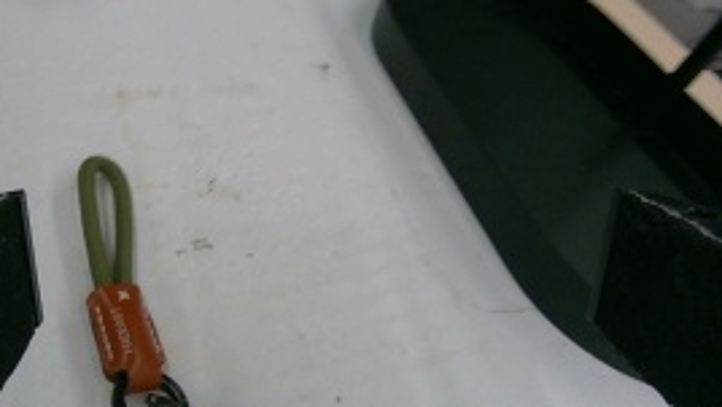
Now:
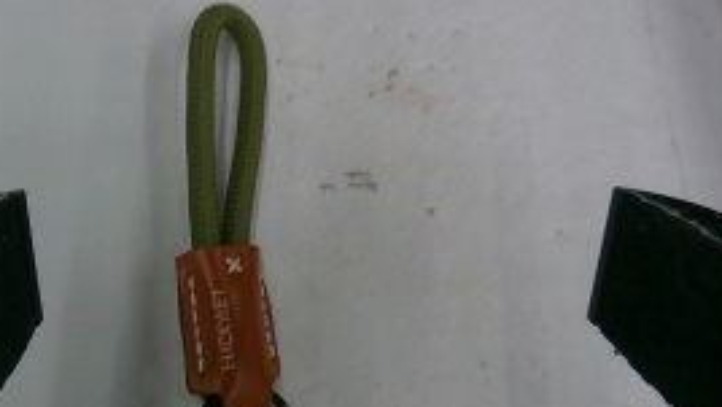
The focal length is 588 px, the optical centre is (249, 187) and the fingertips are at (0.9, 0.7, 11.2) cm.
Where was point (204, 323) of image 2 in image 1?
[109, 331]
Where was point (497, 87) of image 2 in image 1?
[279, 179]
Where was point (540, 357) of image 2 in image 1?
[337, 326]
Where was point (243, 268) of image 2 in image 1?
[130, 297]
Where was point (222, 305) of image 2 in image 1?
[118, 317]
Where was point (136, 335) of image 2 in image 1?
[65, 362]
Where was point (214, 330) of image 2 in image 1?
[115, 332]
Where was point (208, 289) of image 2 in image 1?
[109, 310]
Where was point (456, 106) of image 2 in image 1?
[255, 193]
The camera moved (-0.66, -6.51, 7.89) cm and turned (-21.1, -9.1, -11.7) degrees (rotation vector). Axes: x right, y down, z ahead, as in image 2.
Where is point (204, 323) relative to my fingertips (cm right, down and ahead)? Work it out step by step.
Same point in image 1: (109, 331)
Lens distortion: small
Corrected for the turn = (109, 331) rotated by (21.1, 9.1, 11.7) degrees = (203, 91)
Disparity in y = 91 − 323 = -232 px
Pixels from centre = 91 − 187 = -96 px
Depth = (focal length × move down − pixels from centre × move ahead) / disparity = (588 × (-6.51) − (-96) × 7.89) / (-232) = (-3827.88 − (-757.44)) / (-232) = -3070.44 / (-232) = 13.2 cm
Right of the camera = (x − centre x) × depth / focal length = (204 − 249) × 13.2 / 588 = -1.0 cm
Down from the camera = (y − centre y) × depth / focal length = (323 − 187) × 13.2 / 588 = 3.1 cm
Offset = (right, down, depth) − fingertips = (-1.0, 3.1, 13.2) − (0.9, 0.7, 11.2) = (-1.9, 2.4, 2.0) cm
Would the fingertips close on that exact spot? no
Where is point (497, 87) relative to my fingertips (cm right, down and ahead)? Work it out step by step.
Same point in image 1: (279, 179)
Lens distortion: small
Corrected for the turn = (279, 179) rotated by (21.1, 9.1, 11.7) degrees = (405, -33)
Disparity in y = -33 − 87 = -120 px
Pixels from centre = -33 − 187 = -220 px
Depth = (focal length × move down − pixels from centre × move ahead) / disparity = (588 × (-6.51) − (-220) × 7.89) / (-120) = (-3827.88 − (-1735.8)) / (-120) = -2092.08 / (-120) = 17.4 cm
Right of the camera = (x − centre x) × depth / focal length = (497 − 249) × 17.4 / 588 = 7.3 cm
Down from the camera = (y − centre y) × depth / focal length = (87 − 187) × 17.4 / 588 = -3.0 cm
Offset = (right, down, depth) − fingertips = (7.3, -3.0, 17.4) − (0.9, 0.7, 11.2) = (6.4, -3.7, 6.2) cm
Would the fingertips close on that exact spot? no
